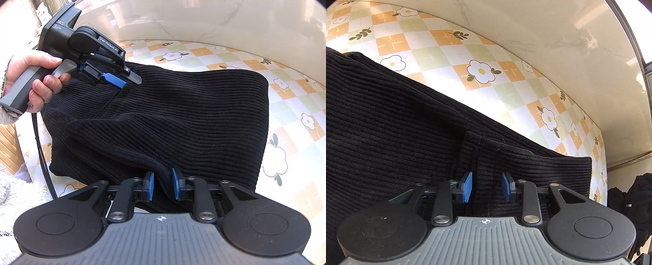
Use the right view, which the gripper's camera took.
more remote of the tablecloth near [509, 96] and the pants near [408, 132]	The tablecloth
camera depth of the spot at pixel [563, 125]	34.1 centimeters
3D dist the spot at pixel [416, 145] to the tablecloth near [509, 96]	19.6 centimeters
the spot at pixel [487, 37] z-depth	29.9 centimeters
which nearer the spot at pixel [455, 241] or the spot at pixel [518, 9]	The spot at pixel [455, 241]
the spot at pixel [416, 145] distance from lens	15.0 centimeters
